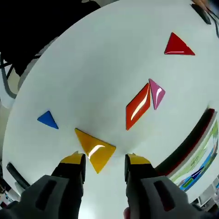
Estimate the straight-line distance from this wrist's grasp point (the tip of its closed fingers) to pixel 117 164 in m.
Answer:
0.029

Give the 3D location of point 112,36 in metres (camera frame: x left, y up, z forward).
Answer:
(-0.006, 0.098, 0.102)

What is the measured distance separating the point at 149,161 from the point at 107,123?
6.7 centimetres

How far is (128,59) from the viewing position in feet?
0.354

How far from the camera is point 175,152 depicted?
0.419 ft

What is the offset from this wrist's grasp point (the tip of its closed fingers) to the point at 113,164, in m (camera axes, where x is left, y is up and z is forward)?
(-0.002, -0.028, 0.002)

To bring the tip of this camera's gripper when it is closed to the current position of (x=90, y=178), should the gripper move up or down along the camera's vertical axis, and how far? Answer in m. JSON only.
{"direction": "down", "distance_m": 0.066}

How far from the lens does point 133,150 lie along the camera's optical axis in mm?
126

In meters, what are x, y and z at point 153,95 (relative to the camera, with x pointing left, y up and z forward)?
(-0.056, 0.017, 0.115)

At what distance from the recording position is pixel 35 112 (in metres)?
0.116

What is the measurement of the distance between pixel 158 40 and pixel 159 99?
8.9 centimetres

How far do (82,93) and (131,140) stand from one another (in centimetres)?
8.9

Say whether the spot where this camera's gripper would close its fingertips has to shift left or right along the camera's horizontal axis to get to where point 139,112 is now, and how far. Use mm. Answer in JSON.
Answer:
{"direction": "right", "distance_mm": 33}

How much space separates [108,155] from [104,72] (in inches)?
4.40

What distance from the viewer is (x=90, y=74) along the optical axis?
11.0cm

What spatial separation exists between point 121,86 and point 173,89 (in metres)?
0.076

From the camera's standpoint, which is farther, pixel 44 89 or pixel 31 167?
pixel 31 167

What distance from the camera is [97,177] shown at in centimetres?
13.4

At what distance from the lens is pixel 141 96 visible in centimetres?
11.5

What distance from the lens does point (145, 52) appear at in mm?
106

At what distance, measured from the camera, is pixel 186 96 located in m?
0.115

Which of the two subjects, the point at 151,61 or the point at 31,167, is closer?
the point at 151,61

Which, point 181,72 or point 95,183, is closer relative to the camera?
point 181,72

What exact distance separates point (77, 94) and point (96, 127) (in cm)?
4.8

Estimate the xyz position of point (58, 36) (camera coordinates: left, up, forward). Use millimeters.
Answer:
(74, 110, 99)
